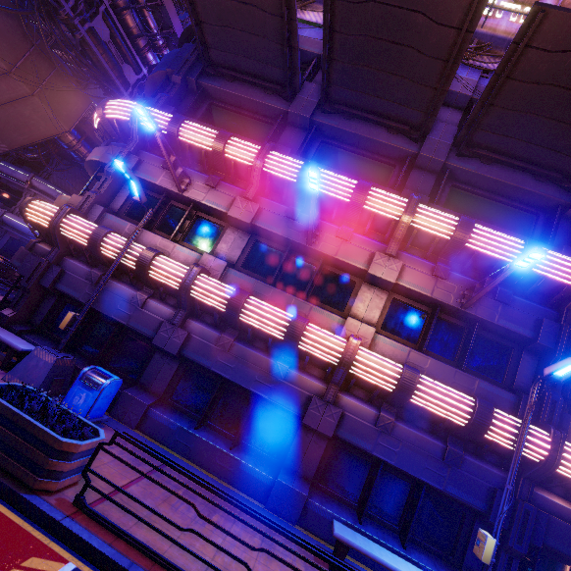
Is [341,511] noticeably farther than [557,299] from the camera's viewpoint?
No

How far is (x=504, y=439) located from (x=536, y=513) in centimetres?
186

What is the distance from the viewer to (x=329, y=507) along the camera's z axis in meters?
8.09

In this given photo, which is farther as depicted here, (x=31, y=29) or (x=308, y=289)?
(x=31, y=29)

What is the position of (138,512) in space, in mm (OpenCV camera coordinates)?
(-2611, 4062, 5743)

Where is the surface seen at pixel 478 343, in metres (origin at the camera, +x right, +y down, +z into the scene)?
(5.90, 1.78, 9.38)

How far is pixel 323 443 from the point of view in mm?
8808

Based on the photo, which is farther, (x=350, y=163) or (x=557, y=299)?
(x=350, y=163)

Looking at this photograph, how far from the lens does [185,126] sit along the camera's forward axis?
35.7 feet

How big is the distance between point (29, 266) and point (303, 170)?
31.1 ft

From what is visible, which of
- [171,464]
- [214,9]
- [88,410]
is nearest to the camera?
[171,464]

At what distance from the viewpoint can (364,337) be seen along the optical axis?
8.97 metres

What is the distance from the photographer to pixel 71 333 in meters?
8.94

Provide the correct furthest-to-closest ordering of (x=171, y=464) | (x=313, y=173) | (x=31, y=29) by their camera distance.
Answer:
(x=31, y=29)
(x=313, y=173)
(x=171, y=464)

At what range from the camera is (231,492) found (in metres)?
8.03

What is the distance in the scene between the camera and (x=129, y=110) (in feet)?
37.4

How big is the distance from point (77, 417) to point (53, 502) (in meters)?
1.48

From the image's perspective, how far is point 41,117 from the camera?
20.4 m

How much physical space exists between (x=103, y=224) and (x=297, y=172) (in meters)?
6.96

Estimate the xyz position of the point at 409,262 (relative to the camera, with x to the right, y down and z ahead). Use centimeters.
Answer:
(386, -72, 958)

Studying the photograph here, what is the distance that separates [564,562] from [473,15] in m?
13.8

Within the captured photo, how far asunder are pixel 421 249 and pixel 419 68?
209 inches

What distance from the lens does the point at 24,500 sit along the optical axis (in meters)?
4.90
